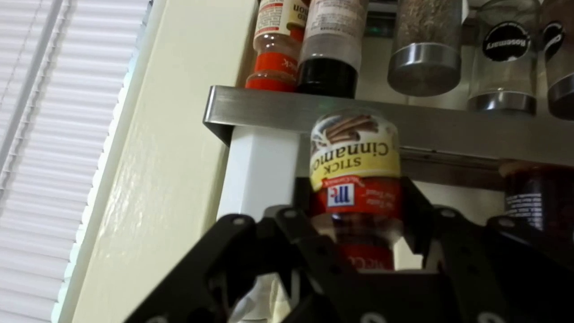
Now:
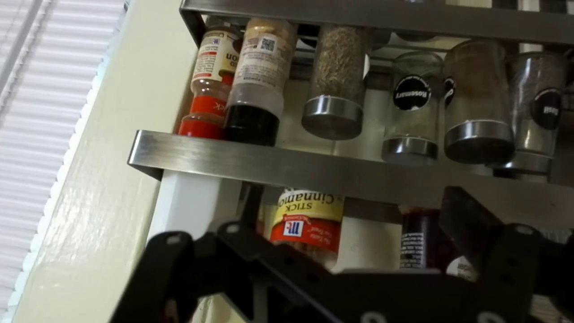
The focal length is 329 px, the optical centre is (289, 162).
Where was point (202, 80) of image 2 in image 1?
[266, 36]
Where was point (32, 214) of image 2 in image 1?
[82, 186]
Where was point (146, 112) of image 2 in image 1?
[204, 73]
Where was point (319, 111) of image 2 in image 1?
[411, 61]
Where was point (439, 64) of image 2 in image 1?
[535, 10]
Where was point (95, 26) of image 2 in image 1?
out of view
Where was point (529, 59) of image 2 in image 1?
out of view
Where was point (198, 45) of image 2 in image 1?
[258, 0]
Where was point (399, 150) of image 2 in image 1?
[490, 107]
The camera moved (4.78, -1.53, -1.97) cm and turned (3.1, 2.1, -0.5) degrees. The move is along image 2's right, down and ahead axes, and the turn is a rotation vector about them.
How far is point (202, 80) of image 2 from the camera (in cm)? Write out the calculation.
In image 1: (266, 36)
Lens distortion: small
With the camera's turn undone = (266, 36) rotated by (-3.1, -2.1, 0.5) degrees = (255, 55)
Disparity in x = 255 - 202 = 53 px
Pixels from centre = 255 - 289 = -34 px
Depth = (focal length * move right - pixels from centre * move ahead) / disparity = (329 * 4.78 - (-34) * (-1.97)) / 53 = (1572.62 - 66.98) / 53 = 1505.64 / 53 = 28.4 cm
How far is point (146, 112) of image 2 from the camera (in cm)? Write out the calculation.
In image 1: (204, 73)
Lens distortion: small
With the camera's turn undone = (204, 73) rotated by (-3.1, -2.1, 0.5) degrees = (193, 90)
Disparity in x = 193 - 146 = 47 px
Pixels from centre = 193 - 289 = -96 px
Depth = (focal length * move right - pixels from centre * move ahead) / disparity = (329 * 4.78 - (-96) * (-1.97)) / 47 = (1572.62 - 189.12) / 47 = 1383.5 / 47 = 29.4 cm
